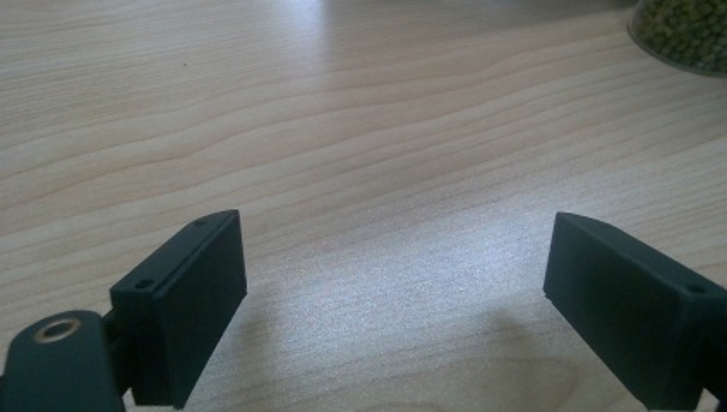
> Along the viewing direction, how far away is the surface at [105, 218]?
12.6cm
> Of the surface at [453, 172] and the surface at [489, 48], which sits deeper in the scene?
the surface at [489, 48]
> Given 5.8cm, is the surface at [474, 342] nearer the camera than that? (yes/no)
no
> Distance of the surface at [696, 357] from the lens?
6.0cm
